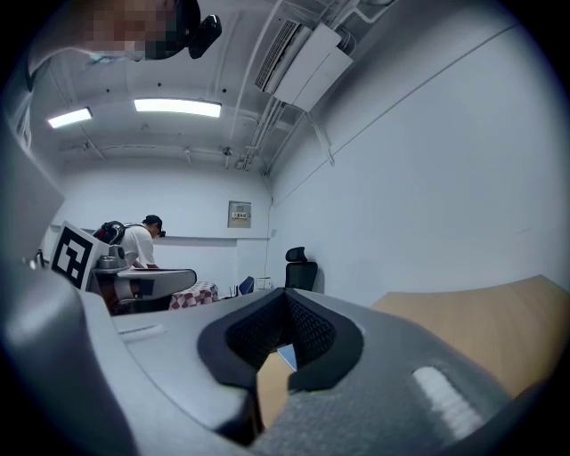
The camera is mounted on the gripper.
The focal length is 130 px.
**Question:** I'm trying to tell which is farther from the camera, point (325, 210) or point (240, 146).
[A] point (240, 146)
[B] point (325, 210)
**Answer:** A

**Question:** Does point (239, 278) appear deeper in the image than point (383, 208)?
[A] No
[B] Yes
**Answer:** B

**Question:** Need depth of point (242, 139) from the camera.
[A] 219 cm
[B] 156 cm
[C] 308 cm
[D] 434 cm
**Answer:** A

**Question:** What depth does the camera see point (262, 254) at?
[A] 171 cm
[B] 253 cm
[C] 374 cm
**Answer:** B

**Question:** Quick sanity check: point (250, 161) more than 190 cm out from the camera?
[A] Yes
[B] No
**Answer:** A

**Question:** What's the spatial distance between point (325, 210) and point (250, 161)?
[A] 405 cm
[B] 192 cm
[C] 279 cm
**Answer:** B

